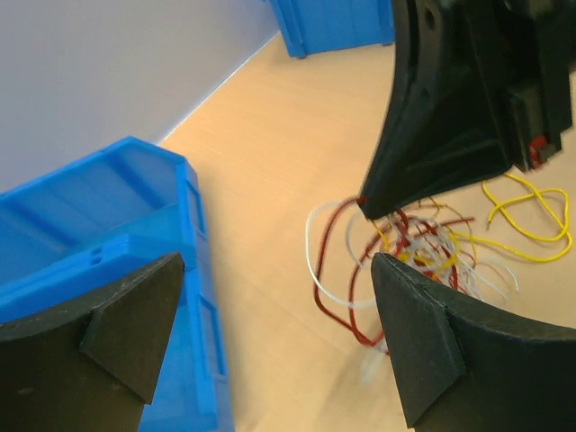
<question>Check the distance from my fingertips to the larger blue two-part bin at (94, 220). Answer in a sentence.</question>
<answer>Distance is 387 millimeters.</answer>
